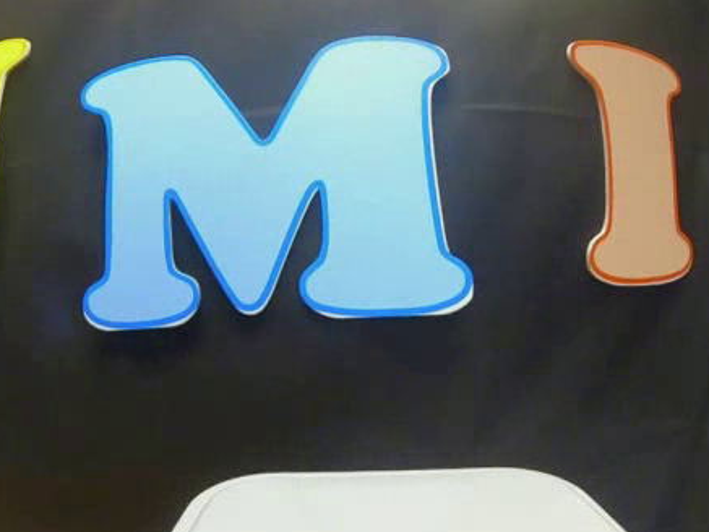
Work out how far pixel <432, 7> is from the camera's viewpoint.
That's 46.2 centimeters.
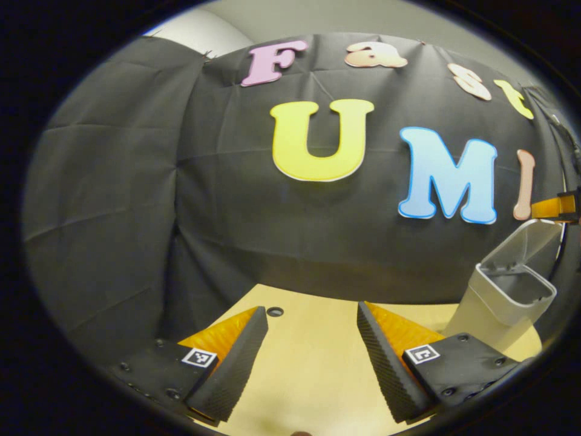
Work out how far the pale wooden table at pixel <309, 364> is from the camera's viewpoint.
That's 33.9 centimeters.
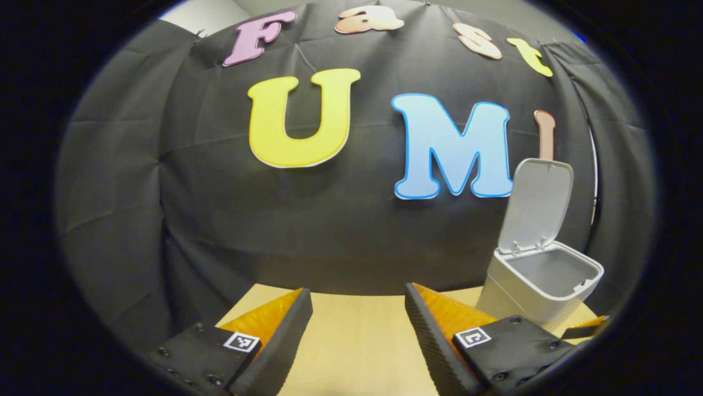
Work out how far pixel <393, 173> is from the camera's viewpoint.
That's 50.8 centimeters.
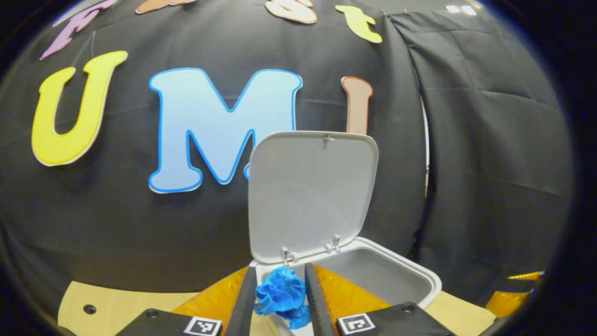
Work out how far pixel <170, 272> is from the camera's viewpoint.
That's 36.7 centimeters.
